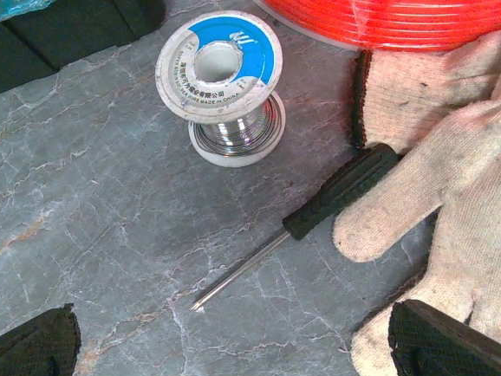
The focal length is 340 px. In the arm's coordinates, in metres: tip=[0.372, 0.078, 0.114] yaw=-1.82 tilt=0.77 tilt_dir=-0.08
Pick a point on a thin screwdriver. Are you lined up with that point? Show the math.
Thin screwdriver: at (368, 166)
Where the gripper would land if it went straight down: (256, 314)
Gap right in the image ≈ 0.066 m
Gap up in the image ≈ 0.078 m
Image right, in the arm's axes = (cos(yaw), sin(yaw)) = (cos(-1.82), sin(-1.82)) = (-0.247, -0.969)
Image up, in the arm's axes = (-sin(yaw), cos(yaw)) = (0.969, -0.247)
Move = gap right × image right + gap up × image up = 0.066 × (-0.247, -0.969) + 0.078 × (0.969, -0.247) = (0.059, -0.083) m
Target = tip + move = (0.372, 0.078) + (0.059, -0.083) = (0.431, -0.005) m
Length of the move = √(0.059² + (-0.083)²) = 0.102 m
Lined up (within 0.02 m)? 0.102 ≥ 0.02, so no
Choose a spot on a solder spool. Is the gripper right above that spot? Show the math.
Solder spool: at (218, 67)
Where the gripper would land if it went straight down: (256, 314)
Gap right in the image ≈ -0.009 m
Gap up in the image ≈ 0.118 m
Image right, in the arm's axes = (cos(yaw), sin(yaw)) = (cos(-1.82), sin(-1.82)) = (-0.247, -0.969)
Image up, in the arm's axes = (-sin(yaw), cos(yaw)) = (0.969, -0.247)
Move = gap right × image right + gap up × image up = -0.009 × (-0.247, -0.969) + 0.118 × (0.969, -0.247) = (0.117, -0.020) m
Target = tip + move = (0.372, 0.078) + (0.117, -0.020) = (0.489, 0.058) m
Length of the move = √(0.117² + (-0.020)²) = 0.119 m
Lined up (within 0.02 m)? 0.119 ≥ 0.02, so no
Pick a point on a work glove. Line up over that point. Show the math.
Work glove: at (452, 172)
Where the gripper would land if it went straight down: (256, 314)
Gap right in the image ≈ 0.105 m
Gap up in the image ≈ 0.069 m
Image right, in the arm's axes = (cos(yaw), sin(yaw)) = (cos(-1.82), sin(-1.82)) = (-0.247, -0.969)
Image up, in the arm's axes = (-sin(yaw), cos(yaw)) = (0.969, -0.247)
Move = gap right × image right + gap up × image up = 0.105 × (-0.247, -0.969) + 0.069 × (0.969, -0.247) = (0.041, -0.119) m
Target = tip + move = (0.372, 0.078) + (0.041, -0.119) = (0.413, -0.041) m
Length of the move = √(0.041² + (-0.119)²) = 0.126 m
Lined up before the move (within 0.02 m)? 0.126 ≥ 0.02, so no
